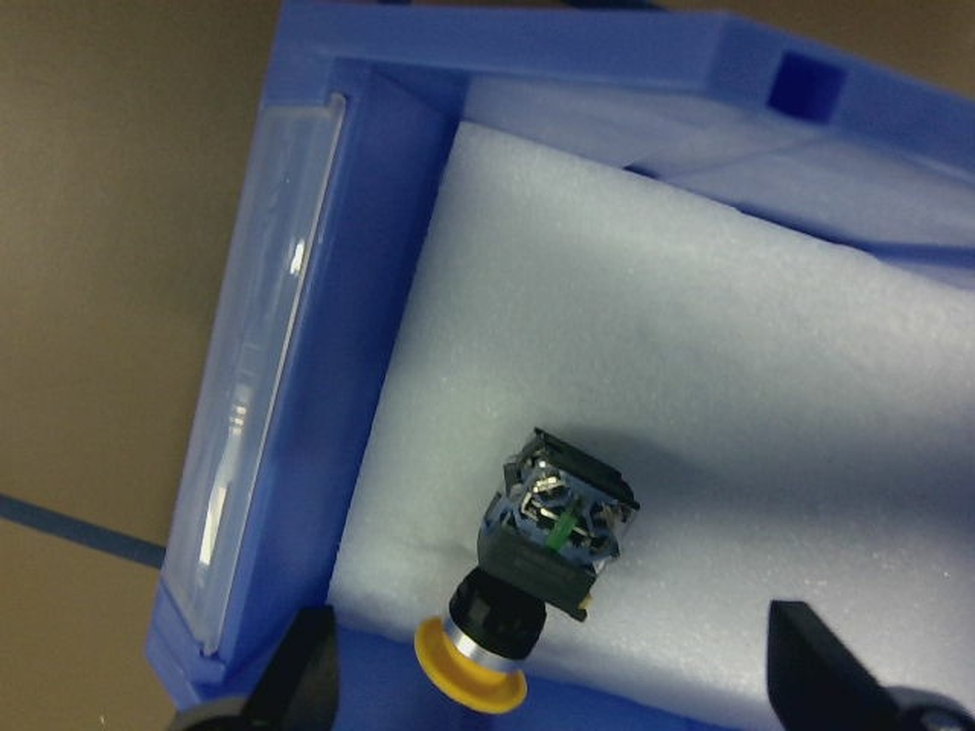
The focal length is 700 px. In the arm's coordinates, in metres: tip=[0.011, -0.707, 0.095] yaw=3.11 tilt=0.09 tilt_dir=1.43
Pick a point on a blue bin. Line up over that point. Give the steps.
Blue bin: at (725, 107)
Where the gripper would land: (534, 528)
Offset right in the picture ~ 0.028 m
Offset up in the picture ~ 0.107 m
Picture right, in the arm's axes = (cos(yaw), sin(yaw)) = (cos(3.11), sin(3.11)) = (-1.000, 0.032)
Picture up, in the arm's axes = (-sin(yaw), cos(yaw)) = (-0.032, -1.000)
Move = offset right * picture right + offset up * picture up = 0.028 * (-1.000, 0.032) + 0.107 * (-0.032, -1.000) = (-0.031, -0.106) m
New position = tip + move = (0.011, -0.707) + (-0.031, -0.106) = (-0.020, -0.813) m
Distance to move = sqrt((-0.031)**2 + (-0.106)**2) = 0.110 m
Lined up before the move (within 0.02 m)? 0.110 >= 0.02, so no
